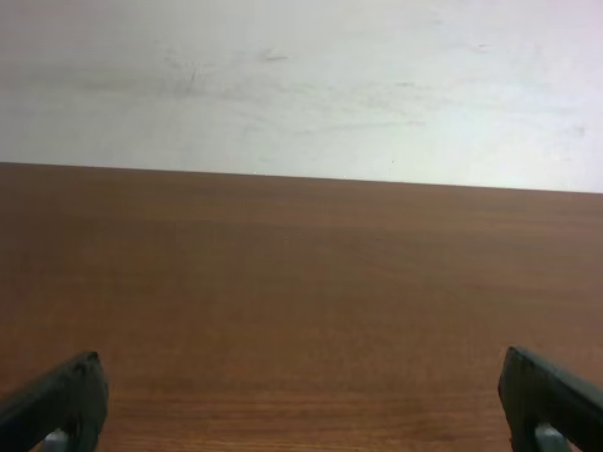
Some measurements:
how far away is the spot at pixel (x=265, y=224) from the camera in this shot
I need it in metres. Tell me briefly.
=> 0.499 meters.
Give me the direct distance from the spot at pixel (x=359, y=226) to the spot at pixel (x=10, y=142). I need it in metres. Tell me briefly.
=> They're about 0.529 meters apart.
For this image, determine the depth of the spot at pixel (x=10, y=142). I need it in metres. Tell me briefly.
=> Close to 0.606 meters.
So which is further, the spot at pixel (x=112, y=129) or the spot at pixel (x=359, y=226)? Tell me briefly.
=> It would be the spot at pixel (x=112, y=129).
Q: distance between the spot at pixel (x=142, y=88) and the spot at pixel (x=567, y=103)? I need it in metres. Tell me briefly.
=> About 0.597 meters.
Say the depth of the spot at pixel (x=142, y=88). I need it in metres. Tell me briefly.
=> Estimated at 0.567 meters.
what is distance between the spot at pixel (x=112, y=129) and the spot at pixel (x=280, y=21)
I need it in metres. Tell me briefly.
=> About 0.286 meters apart.
